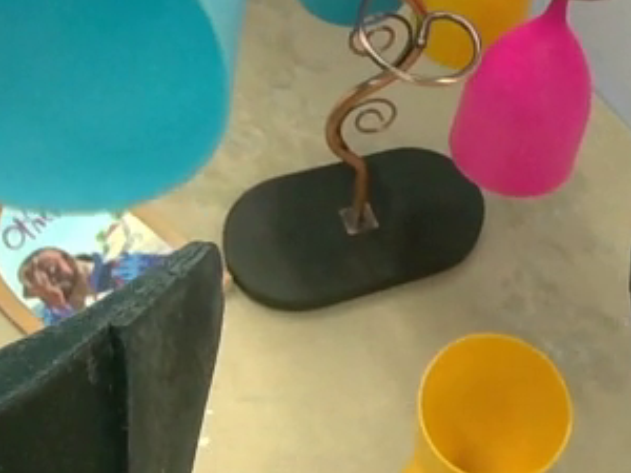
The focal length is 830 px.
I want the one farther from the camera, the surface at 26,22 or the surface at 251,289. surface at 251,289
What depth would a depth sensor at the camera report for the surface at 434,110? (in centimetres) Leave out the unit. 77.5
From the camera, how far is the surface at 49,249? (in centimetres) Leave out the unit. 67.6
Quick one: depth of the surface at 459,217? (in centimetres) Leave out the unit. 68.7
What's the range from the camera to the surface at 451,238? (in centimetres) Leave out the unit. 67.6
